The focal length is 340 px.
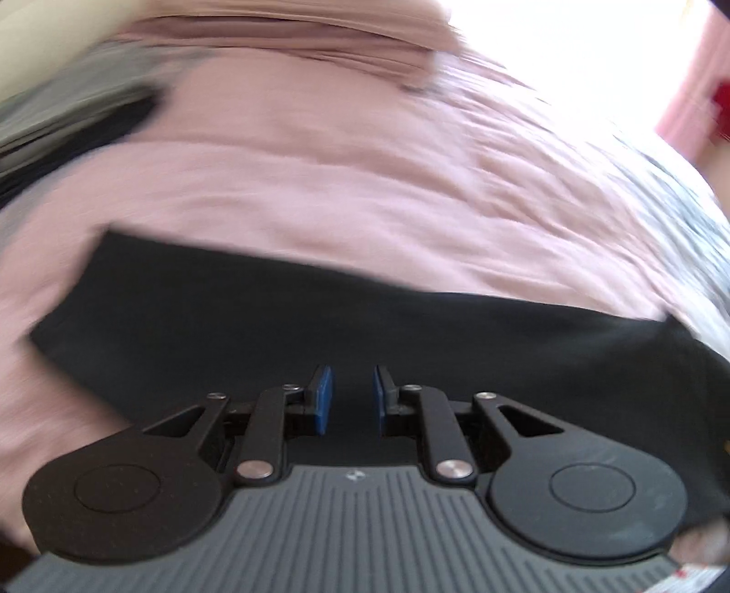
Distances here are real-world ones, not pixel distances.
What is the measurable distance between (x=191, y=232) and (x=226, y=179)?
0.290ft

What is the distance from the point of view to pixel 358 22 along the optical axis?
1.574 feet

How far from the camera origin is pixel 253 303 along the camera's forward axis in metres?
0.23

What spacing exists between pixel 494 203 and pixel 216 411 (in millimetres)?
406

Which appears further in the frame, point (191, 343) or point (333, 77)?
point (333, 77)

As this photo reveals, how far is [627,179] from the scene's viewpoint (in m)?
0.55

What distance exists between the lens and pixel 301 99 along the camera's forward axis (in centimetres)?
43.9

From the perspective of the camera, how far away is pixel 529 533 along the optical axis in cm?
4.1

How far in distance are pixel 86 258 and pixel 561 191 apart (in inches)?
23.59

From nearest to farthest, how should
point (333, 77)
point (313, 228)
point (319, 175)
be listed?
point (313, 228)
point (319, 175)
point (333, 77)

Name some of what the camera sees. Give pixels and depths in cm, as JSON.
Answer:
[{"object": "pant legs", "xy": [319, 319], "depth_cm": 22.8}]

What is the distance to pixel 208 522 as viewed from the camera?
1.75 inches

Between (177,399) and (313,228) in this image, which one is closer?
(177,399)

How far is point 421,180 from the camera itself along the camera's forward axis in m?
0.39

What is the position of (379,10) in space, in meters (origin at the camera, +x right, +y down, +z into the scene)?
(0.042, -0.518, 0.463)

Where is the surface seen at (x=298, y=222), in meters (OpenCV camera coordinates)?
(-0.051, -0.062, 0.290)

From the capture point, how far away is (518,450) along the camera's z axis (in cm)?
6.3

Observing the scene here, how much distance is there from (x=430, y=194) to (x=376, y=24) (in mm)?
391
